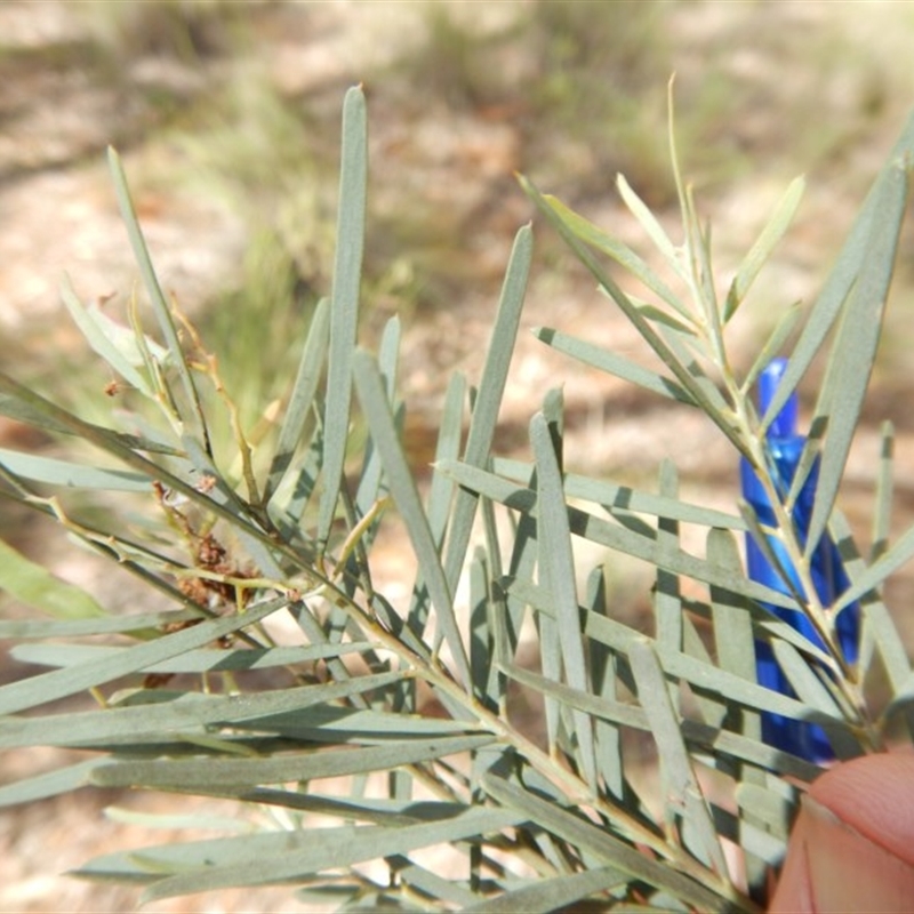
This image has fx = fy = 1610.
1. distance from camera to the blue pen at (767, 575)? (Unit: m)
Depth: 0.181m.
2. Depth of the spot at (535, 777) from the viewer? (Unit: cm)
Estimated at 13.9cm.
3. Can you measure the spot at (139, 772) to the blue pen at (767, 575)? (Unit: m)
Roughly 0.090m.
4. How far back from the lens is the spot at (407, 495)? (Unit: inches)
4.4in, roughly.
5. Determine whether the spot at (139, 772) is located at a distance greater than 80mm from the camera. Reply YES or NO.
YES.
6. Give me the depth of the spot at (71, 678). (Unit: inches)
It's roughly 4.7in from the lens.
